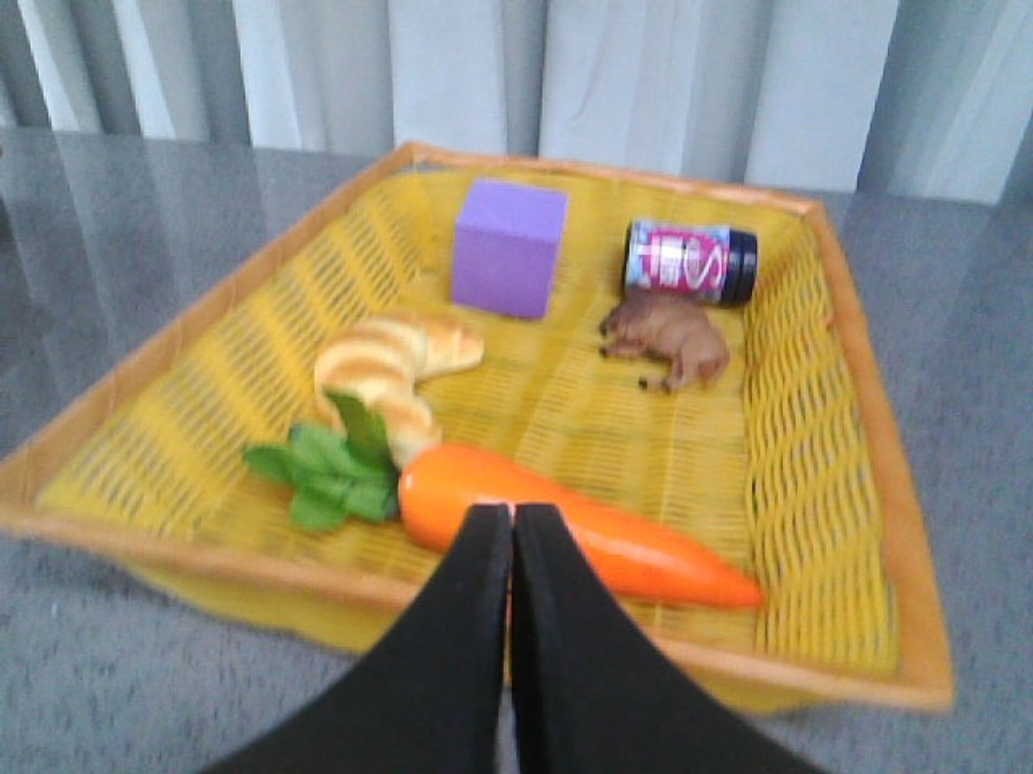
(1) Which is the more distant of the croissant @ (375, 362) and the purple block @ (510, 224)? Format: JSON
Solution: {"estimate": "purple block"}
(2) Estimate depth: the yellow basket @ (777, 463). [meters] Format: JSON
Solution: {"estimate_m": 0.354}
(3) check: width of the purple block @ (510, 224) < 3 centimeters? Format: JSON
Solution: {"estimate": false}
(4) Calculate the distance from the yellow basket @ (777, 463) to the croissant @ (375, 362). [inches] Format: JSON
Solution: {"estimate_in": 7.4}
